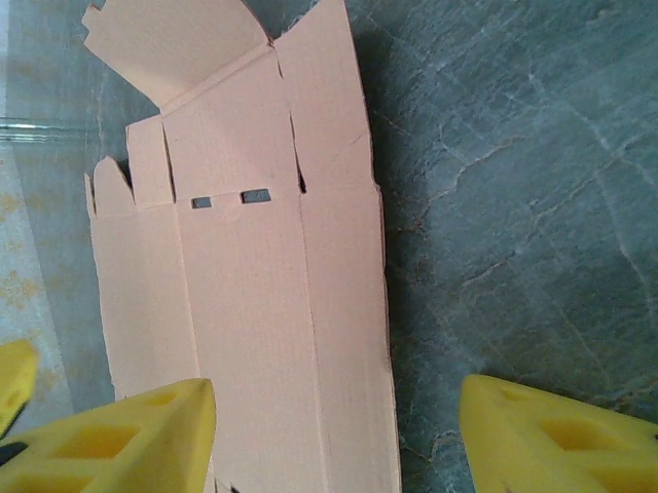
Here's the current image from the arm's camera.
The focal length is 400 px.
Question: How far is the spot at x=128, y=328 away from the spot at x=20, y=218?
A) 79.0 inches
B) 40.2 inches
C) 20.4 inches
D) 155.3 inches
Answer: C

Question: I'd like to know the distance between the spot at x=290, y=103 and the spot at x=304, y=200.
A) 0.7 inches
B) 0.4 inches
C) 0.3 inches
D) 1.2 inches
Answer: D

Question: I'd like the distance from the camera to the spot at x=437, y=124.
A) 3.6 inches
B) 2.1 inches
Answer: A

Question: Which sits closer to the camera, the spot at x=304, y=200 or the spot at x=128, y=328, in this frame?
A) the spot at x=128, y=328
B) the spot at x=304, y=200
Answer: B

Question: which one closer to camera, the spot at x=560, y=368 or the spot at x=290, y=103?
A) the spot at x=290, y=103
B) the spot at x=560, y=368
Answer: B

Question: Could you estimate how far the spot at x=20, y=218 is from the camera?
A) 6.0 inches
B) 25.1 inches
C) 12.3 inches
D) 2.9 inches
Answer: B

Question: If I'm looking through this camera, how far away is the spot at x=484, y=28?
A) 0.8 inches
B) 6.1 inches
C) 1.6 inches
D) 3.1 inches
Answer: D

